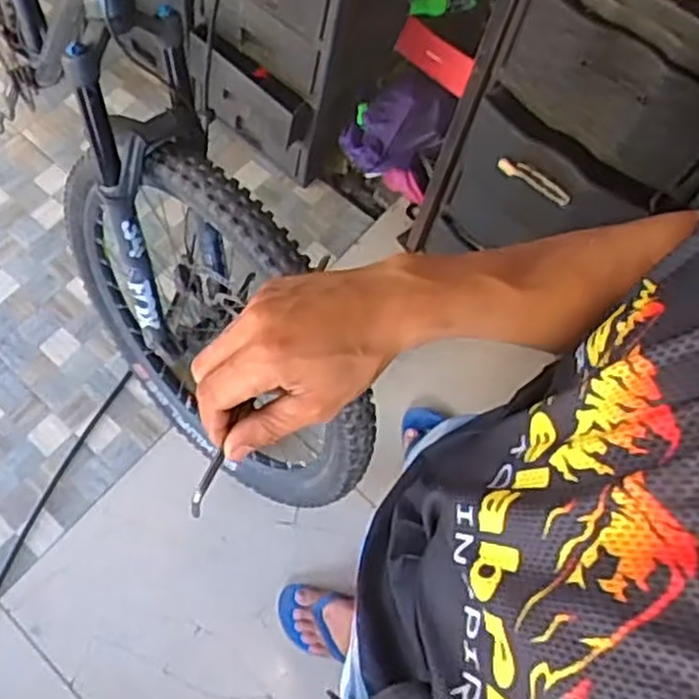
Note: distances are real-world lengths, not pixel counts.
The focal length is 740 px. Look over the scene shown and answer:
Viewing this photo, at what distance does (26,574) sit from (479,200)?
3.371 ft

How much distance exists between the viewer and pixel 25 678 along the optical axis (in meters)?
1.273

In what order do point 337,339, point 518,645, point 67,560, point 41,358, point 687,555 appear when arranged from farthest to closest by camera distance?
point 41,358, point 67,560, point 337,339, point 518,645, point 687,555

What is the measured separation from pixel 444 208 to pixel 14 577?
40.80 inches

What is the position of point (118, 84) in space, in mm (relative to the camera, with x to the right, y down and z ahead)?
(-554, -635, 1688)

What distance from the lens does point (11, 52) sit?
4.612 feet

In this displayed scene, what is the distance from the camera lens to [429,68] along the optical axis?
1.483 m

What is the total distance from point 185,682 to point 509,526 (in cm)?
112.3

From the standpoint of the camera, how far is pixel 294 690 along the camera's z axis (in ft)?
4.327

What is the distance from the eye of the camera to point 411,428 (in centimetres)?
147.1

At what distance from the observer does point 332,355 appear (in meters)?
0.417

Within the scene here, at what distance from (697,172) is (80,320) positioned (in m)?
1.150

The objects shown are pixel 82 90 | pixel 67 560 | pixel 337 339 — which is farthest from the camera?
pixel 67 560

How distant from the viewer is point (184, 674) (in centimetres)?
131.5

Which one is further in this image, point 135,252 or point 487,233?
point 487,233

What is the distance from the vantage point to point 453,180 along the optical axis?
4.405 ft

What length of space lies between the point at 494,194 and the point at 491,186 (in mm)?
31

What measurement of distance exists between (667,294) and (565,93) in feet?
2.624

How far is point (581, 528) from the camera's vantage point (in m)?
0.309

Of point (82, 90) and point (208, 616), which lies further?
point (208, 616)

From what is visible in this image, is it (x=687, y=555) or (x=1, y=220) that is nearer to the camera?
(x=687, y=555)

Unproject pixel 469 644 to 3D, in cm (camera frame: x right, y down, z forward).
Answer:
(5.7, 14.3, 38.9)

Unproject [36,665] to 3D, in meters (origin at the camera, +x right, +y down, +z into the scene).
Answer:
(-0.535, 0.535, 1.280)
